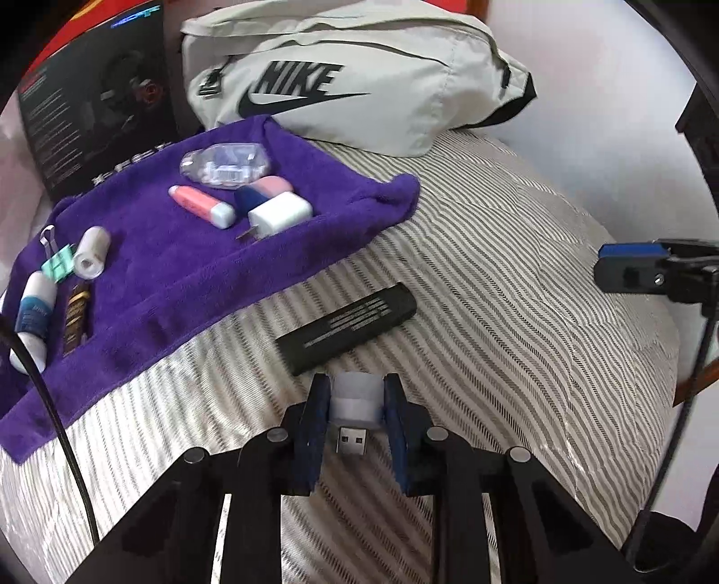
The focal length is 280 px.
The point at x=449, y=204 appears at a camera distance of 22.2 centimetres.
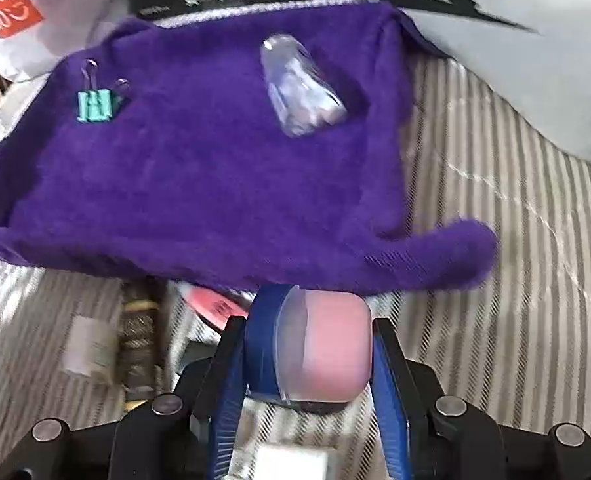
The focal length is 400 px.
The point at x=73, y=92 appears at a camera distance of 33.4 centimetres.
